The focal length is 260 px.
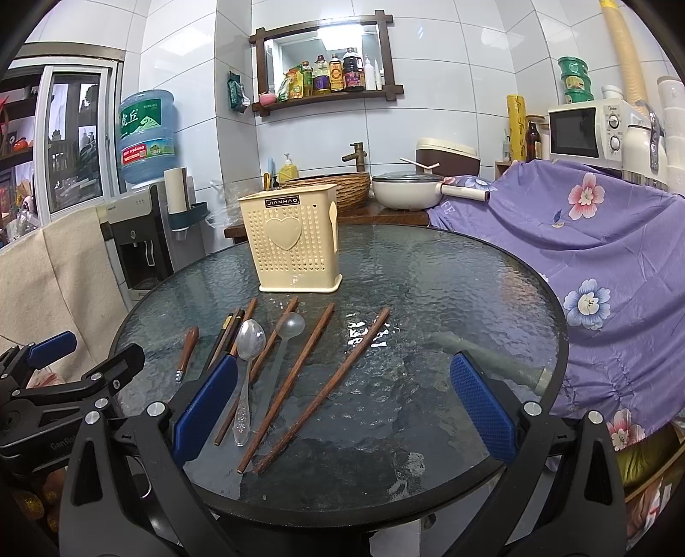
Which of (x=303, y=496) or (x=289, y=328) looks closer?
(x=303, y=496)

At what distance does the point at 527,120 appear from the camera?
2.843 feet

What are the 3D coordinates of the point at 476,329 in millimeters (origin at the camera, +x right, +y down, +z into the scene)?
(159, 63, 281)

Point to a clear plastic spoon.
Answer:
(285, 343)

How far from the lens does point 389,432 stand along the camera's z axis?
0.584ft

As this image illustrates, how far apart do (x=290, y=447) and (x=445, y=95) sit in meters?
1.501

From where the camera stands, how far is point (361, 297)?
38.2 cm

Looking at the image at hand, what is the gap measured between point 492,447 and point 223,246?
1.192m

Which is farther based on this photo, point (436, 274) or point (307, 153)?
point (307, 153)

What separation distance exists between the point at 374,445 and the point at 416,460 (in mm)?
34

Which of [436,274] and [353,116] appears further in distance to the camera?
[353,116]

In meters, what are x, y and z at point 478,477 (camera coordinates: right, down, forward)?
(0.093, 0.137, 0.123)

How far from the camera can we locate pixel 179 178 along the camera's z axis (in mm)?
767

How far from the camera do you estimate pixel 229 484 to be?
13.4cm

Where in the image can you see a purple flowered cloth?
(600, 257)

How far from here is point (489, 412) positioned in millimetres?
72

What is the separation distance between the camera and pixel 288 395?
0.222 meters

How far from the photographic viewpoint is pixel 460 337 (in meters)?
0.272

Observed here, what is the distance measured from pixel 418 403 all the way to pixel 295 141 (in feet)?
4.472
